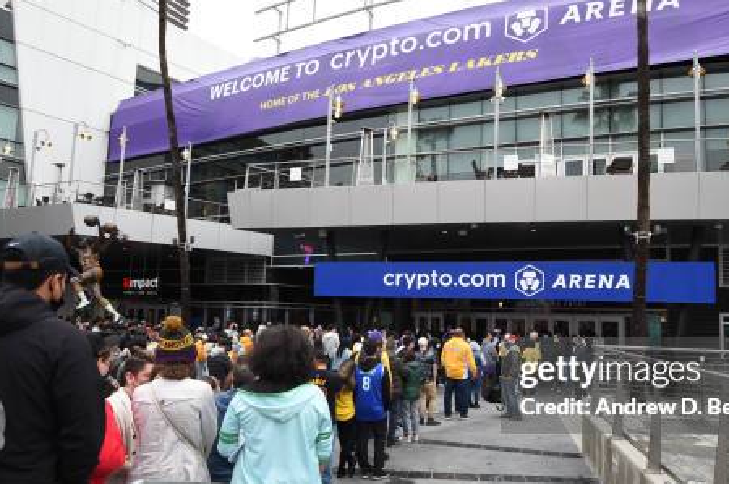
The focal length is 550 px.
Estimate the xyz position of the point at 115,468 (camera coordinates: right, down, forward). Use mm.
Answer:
(-1408, 1296, 3212)

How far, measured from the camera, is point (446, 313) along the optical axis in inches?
883

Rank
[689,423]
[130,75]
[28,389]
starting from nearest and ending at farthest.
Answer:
1. [28,389]
2. [689,423]
3. [130,75]

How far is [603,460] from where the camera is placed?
7217mm

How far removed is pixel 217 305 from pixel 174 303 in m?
2.74

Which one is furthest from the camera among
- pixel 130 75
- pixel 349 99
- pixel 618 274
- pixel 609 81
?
pixel 130 75

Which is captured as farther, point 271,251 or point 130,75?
point 130,75

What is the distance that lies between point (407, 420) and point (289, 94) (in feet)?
67.2

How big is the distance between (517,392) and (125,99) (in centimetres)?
3543

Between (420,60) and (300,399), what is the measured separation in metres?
22.3

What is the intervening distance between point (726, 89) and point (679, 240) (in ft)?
18.9

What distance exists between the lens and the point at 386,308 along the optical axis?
23638 mm

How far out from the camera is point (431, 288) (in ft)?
56.9

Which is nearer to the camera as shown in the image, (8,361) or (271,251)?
(8,361)

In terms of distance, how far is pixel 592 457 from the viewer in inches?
317

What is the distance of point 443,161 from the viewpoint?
19.8 metres

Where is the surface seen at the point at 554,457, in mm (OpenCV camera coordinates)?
(3160, 3573, 8750)

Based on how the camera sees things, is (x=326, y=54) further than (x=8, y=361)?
Yes

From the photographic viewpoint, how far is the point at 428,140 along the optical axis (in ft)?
79.9

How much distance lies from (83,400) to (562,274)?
15198 mm

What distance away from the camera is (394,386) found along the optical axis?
30.2 feet

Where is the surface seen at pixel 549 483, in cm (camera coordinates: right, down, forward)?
(257, 334, 728)

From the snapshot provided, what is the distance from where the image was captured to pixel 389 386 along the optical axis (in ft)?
26.1
